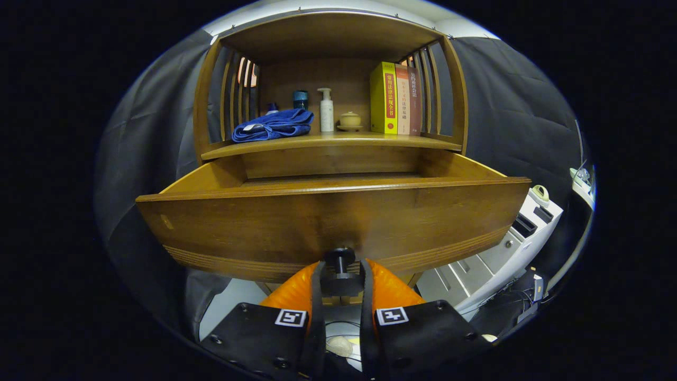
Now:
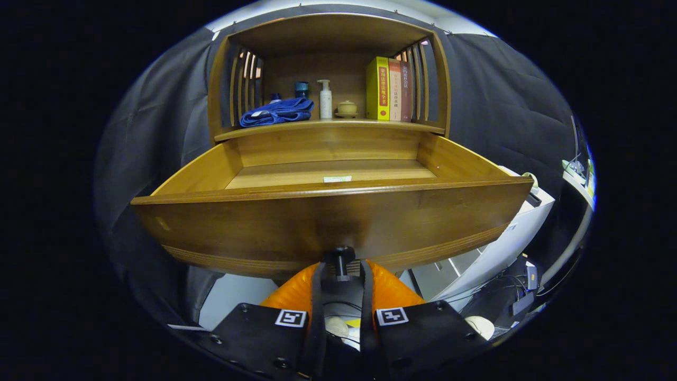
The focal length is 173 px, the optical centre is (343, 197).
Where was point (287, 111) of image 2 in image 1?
[284, 124]
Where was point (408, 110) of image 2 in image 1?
[417, 123]
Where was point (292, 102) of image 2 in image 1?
[289, 114]
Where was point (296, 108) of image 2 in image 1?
[293, 121]
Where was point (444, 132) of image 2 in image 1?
[460, 148]
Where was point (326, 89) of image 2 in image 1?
[327, 98]
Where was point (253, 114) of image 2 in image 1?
[245, 128]
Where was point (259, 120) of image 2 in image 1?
[252, 135]
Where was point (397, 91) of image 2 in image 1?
[405, 101]
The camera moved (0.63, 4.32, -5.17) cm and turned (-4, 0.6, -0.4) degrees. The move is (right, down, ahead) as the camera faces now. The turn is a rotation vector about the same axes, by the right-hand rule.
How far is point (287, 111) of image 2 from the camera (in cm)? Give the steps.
Match in image 1: (284, 124)
Lens distortion: too large to triangulate
Estimated depth ~ 38.7 cm
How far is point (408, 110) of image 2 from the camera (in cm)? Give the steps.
Match in image 1: (417, 123)
Lens distortion: too large to triangulate
Estimated depth ~ 49.3 cm
